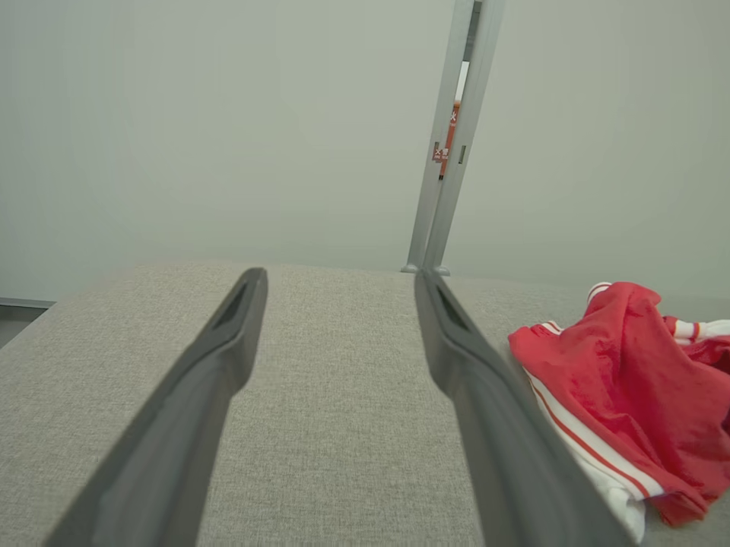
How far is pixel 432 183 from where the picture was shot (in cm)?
74.4

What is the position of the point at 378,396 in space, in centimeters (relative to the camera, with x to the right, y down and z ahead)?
(1.0, 9.5, 28.9)

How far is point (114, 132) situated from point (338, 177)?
42.9 centimetres

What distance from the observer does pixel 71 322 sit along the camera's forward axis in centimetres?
33.2

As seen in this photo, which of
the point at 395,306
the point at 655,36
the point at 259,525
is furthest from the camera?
the point at 655,36

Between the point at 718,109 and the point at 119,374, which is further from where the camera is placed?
the point at 718,109

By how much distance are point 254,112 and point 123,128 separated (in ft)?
0.82

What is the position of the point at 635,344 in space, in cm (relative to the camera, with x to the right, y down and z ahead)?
(18.3, 4.8, 26.6)

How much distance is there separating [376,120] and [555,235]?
0.45 meters

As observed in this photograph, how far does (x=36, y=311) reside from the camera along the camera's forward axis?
0.79 metres

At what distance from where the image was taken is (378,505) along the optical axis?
220mm

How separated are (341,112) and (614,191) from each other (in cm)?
57.2

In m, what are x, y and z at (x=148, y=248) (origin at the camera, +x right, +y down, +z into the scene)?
(-0.459, -0.054, 0.745)

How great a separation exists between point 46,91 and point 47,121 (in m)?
0.05

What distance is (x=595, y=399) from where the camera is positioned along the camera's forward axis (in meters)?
0.26

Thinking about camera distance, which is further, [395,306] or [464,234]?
[464,234]

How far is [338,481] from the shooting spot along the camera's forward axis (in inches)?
8.97

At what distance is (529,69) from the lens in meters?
0.66

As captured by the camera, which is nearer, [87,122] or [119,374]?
[119,374]

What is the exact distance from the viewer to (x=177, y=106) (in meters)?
0.63

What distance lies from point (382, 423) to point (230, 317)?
212mm

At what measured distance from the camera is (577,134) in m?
0.72

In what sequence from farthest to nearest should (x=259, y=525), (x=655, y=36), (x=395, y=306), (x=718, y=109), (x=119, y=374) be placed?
(x=718, y=109) → (x=655, y=36) → (x=395, y=306) → (x=119, y=374) → (x=259, y=525)
